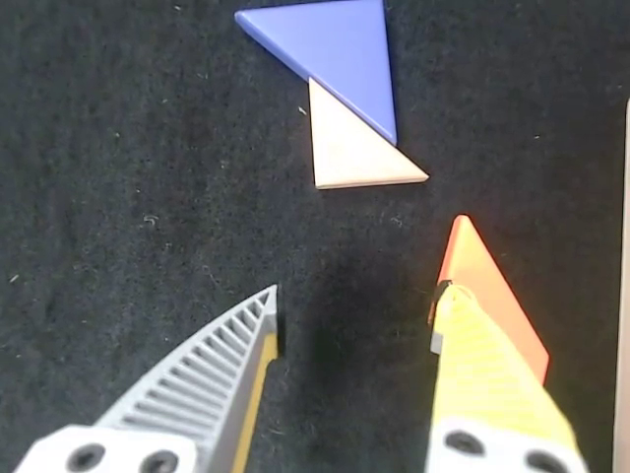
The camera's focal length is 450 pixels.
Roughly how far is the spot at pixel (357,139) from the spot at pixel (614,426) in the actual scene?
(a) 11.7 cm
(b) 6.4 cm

a

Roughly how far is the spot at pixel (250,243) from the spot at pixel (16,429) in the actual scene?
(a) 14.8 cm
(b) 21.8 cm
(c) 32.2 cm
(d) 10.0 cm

d

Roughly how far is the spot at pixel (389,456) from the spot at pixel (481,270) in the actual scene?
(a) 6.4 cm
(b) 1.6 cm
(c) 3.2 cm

a

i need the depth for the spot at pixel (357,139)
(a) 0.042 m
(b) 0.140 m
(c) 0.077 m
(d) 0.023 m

b

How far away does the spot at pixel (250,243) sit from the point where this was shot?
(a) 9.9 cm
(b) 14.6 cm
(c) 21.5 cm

b

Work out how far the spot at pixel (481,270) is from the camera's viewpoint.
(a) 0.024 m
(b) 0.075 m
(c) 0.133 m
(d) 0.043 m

c

